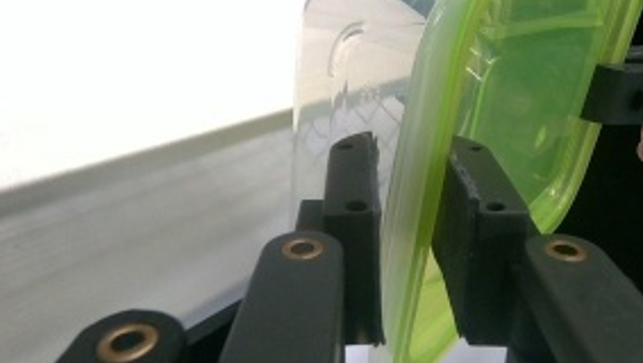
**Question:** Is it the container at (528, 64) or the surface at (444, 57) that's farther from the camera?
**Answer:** the container at (528, 64)

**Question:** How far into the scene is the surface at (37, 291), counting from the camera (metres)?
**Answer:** 0.323 metres

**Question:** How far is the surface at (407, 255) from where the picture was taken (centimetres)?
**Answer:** 10.3 centimetres

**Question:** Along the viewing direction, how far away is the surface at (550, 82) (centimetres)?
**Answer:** 18.0 centimetres

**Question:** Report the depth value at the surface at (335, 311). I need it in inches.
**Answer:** 2.4 inches

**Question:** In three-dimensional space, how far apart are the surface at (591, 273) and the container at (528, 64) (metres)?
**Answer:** 0.124 metres

